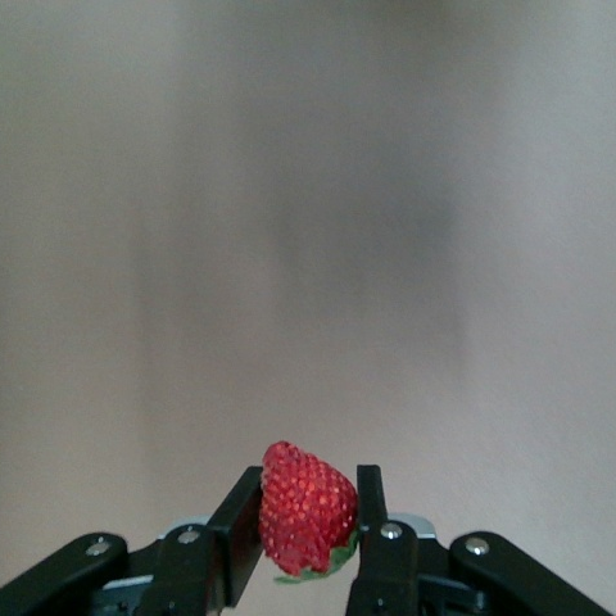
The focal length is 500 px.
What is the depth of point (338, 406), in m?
0.290
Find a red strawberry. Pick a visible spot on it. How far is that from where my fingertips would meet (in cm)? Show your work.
Where the fingertips would meet: pixel (310, 490), depth ≈ 16.4 cm
Red strawberry: pixel (309, 501), depth ≈ 12.8 cm
Ahead = object depth − fingertip depth = 12.8 − 16.4 = -3.6 cm
Right of the fingertips ≈ 0.2 cm
Down from the fingertips ≈ -1.0 cm
Total distance = √(ahead² + right² + down²) = √((-3.6)² + 0.2² + (-1.0)²) = 3.7 cm
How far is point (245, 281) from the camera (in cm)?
31.1
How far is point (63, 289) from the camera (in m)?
0.336
